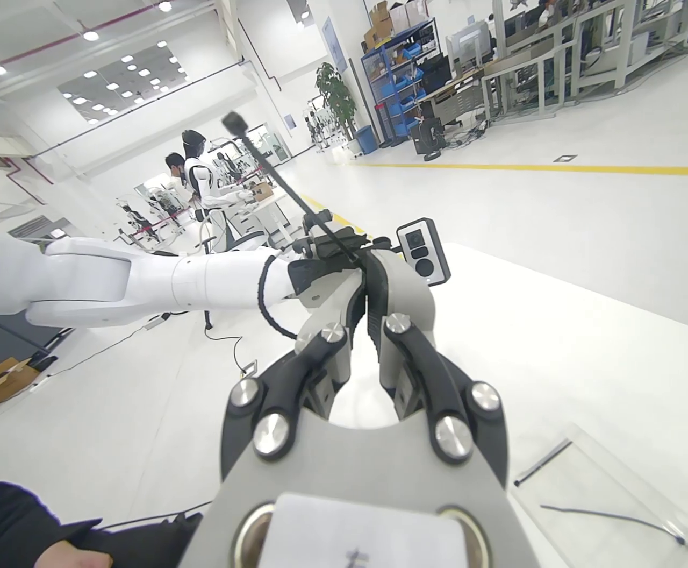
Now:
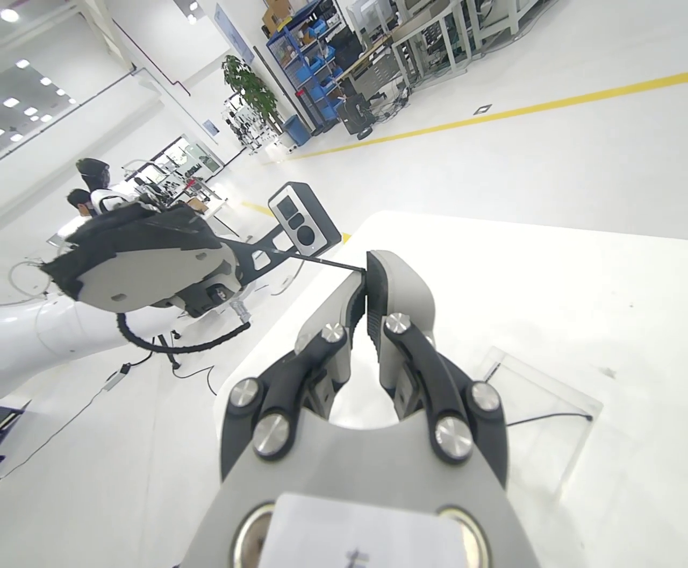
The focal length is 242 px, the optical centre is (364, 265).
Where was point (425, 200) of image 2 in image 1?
[481, 236]
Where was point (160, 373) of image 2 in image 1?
[194, 328]
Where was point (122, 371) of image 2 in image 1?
[163, 317]
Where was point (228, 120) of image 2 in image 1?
[306, 118]
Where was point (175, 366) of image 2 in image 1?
[208, 326]
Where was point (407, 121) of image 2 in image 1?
[479, 153]
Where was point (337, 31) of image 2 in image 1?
[429, 56]
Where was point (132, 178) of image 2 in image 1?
[214, 152]
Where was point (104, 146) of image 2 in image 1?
[200, 119]
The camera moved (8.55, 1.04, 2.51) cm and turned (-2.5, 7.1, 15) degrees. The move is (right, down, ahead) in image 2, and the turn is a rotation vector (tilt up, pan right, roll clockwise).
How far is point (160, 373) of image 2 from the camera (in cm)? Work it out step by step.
Match in image 1: (194, 328)
Lens distortion: small
Corrected for the turn = (194, 328) rotated by (2.5, -7.1, -15) degrees = (172, 372)
Parallax in x = 172 - 160 = 12 px
Pixels from centre = 172 - 364 = -192 px
Depth = (focal length · move right - pixels from centre · move ahead) / parallax = (242 · 8.55 - (-192) · 2.51) / 12 = (2069.1 - (-481.92)) / 12 = 2551.02 / 12 = 212.6 cm
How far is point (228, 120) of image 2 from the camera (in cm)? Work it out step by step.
Match in image 1: (306, 118)
Lens distortion: small
Corrected for the turn = (306, 118) rotated by (2.5, -7.1, -15) degrees = (230, 121)
Parallax in x = 230 - 228 = 2 px, too small to triangulate
Estimated depth ≈ 546.8 cm
